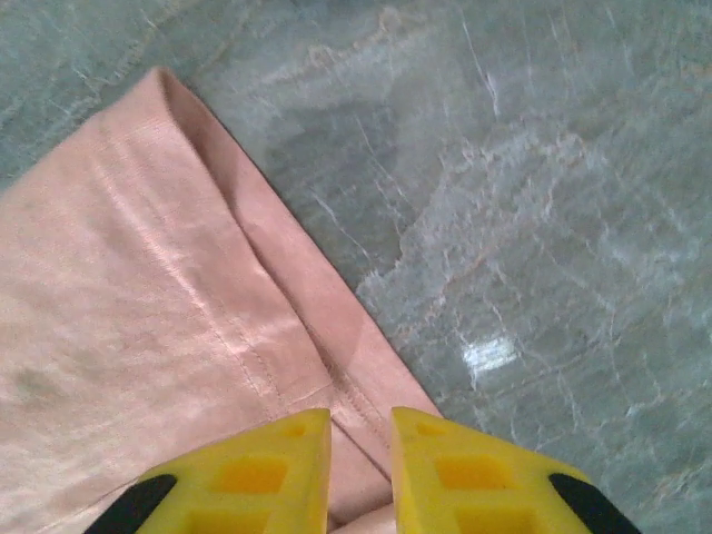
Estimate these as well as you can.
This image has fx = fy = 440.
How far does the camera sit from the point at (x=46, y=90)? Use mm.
Around 129 mm.
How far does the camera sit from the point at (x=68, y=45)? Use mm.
Around 126 mm.
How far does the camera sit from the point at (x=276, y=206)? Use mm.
Around 140 mm.
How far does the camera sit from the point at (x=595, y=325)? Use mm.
Around 154 mm.
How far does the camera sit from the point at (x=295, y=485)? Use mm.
Around 61 mm.
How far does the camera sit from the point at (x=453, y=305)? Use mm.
Around 151 mm.
